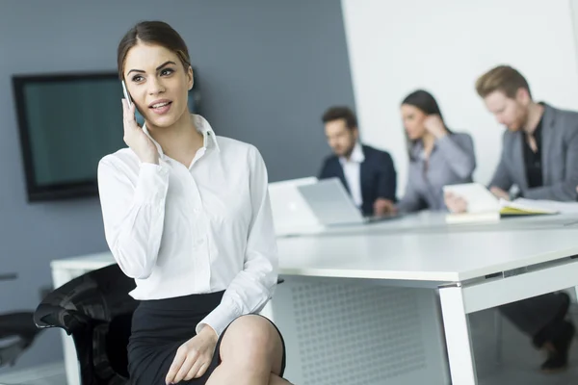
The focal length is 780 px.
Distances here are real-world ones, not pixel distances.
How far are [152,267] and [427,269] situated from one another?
67 centimetres

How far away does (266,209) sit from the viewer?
6.86ft

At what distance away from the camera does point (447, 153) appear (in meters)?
5.36

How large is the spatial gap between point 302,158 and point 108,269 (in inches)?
153

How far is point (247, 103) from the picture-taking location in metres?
5.90

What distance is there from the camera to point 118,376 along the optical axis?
2174 mm

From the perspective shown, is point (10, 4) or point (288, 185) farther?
point (10, 4)

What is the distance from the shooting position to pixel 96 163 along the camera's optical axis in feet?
16.7

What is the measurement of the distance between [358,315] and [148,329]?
108 centimetres

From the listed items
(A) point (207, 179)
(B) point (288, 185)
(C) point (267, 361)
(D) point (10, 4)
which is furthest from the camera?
(D) point (10, 4)

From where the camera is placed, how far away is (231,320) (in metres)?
1.89

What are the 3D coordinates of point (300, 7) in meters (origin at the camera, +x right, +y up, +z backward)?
(0.09, 1.50, -6.26)

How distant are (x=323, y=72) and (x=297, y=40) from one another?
13.3 inches

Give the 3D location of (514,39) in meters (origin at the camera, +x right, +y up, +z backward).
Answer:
(1.53, 1.04, -5.26)

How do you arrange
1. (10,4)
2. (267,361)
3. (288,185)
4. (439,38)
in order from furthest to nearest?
(439,38)
(10,4)
(288,185)
(267,361)

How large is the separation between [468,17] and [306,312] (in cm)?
364

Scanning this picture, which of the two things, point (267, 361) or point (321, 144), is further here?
point (321, 144)

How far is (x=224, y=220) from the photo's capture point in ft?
6.49

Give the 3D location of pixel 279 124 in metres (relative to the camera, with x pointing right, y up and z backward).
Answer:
(-0.07, 0.53, -6.05)

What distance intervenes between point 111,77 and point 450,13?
2.52m

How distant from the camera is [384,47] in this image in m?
6.34

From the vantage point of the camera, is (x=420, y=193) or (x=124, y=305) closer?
(x=124, y=305)

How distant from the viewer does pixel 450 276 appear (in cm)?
173
